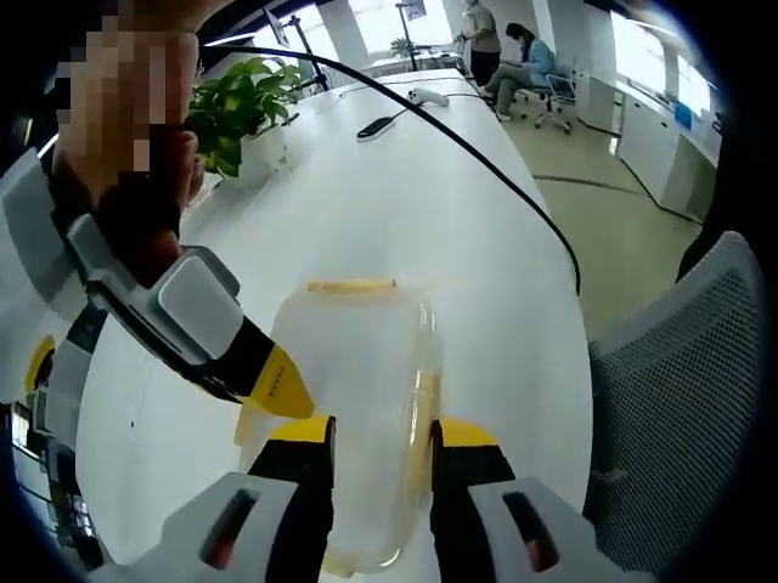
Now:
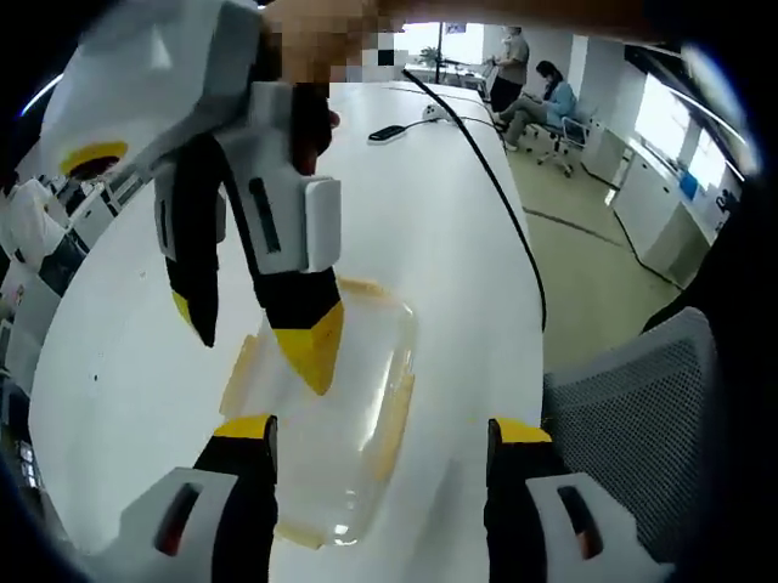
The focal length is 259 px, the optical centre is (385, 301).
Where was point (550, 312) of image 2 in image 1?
[582, 276]
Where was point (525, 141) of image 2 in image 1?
[517, 108]
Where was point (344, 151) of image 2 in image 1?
[334, 155]
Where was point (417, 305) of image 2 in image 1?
[436, 292]
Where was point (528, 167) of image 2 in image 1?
[526, 133]
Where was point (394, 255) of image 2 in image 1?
[403, 245]
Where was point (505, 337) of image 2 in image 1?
[538, 308]
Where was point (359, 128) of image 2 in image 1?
[347, 129]
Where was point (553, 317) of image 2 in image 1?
[586, 280]
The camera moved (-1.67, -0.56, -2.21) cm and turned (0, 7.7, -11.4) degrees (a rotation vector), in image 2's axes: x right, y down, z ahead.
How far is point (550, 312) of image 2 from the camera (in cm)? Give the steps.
Match in image 1: (582, 276)
Lens distortion: too large to triangulate
Depth by eye ≈ 119.7 cm
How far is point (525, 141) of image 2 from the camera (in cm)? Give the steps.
Match in image 1: (517, 108)
Lens distortion: too large to triangulate
Depth by eye ≈ 258.5 cm
